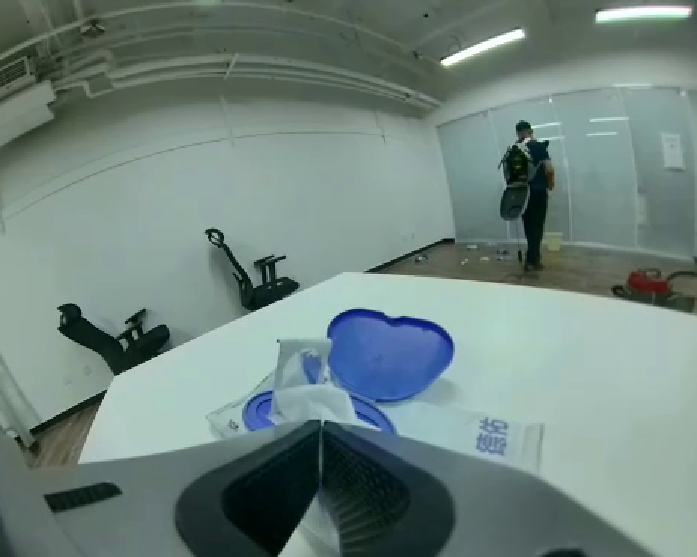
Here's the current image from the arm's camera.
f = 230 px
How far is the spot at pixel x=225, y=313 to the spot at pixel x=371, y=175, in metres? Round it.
2.69 m

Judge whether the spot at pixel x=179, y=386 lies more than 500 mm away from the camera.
no

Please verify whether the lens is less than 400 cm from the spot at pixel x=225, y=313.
yes

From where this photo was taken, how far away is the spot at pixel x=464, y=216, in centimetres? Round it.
410 cm

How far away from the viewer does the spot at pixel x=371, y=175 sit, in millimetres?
3240 mm

